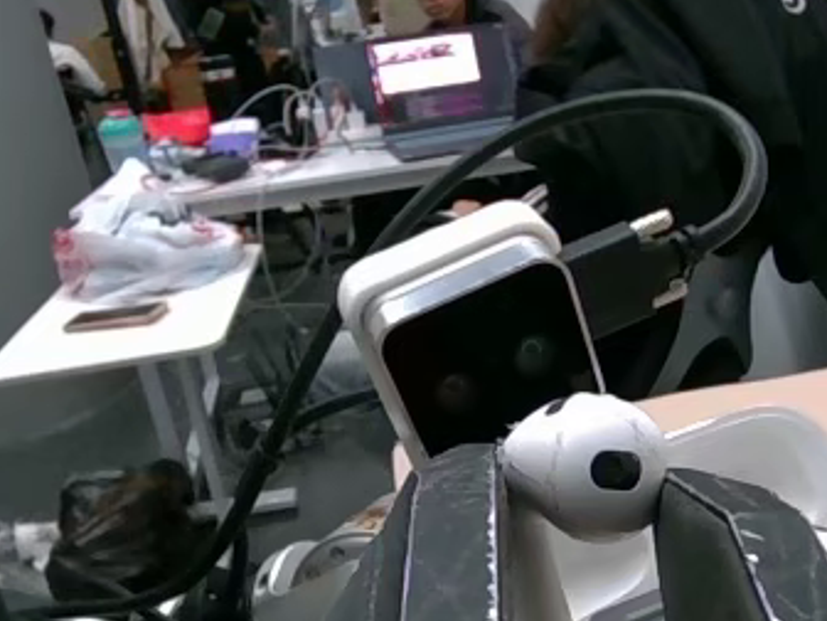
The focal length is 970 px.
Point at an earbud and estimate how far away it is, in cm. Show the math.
Pixel: (584, 457)
Endpoints: (525, 420), (656, 507)
Size in pixels = √((656 - 525)² + (507 - 420)²) = 157 px
True size ≈ 1.6 cm
Depth = focal length × true size / size in pixels = 970 × 1.6 / 157 = 9.9 cm
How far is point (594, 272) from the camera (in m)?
0.215
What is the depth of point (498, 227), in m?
0.193
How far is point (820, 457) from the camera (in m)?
0.211
